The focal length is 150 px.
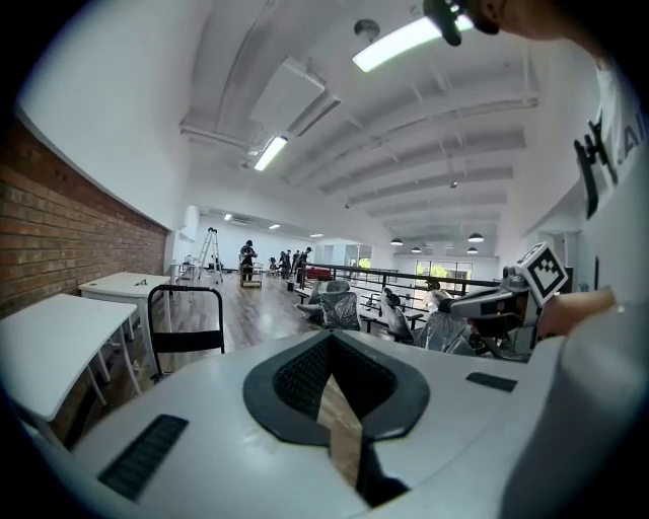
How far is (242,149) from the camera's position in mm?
1980

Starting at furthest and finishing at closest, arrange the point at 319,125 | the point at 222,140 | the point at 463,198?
the point at 463,198, the point at 319,125, the point at 222,140

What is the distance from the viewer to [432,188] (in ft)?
12.363

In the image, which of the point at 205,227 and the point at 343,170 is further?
the point at 205,227

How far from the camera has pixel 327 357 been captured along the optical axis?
0.310ft

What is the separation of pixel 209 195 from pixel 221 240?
8.426 feet

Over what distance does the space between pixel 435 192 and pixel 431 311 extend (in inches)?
166.06

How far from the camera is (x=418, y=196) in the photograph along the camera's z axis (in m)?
4.447

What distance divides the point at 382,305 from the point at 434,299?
619 mm

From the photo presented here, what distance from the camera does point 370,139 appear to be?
2377 mm

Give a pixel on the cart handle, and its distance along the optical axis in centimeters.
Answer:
(187, 288), 78.5 centimeters

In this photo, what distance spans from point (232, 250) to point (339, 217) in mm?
4241

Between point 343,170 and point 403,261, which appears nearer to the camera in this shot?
point 343,170

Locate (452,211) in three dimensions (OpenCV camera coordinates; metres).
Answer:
(4.482, -1.712, 4.449)

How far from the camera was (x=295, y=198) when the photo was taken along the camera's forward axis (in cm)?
445.0

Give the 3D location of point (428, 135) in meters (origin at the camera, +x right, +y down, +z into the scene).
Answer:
(1.923, -2.369, 2.118)

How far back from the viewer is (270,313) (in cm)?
270.1

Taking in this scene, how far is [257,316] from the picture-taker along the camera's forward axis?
2460mm
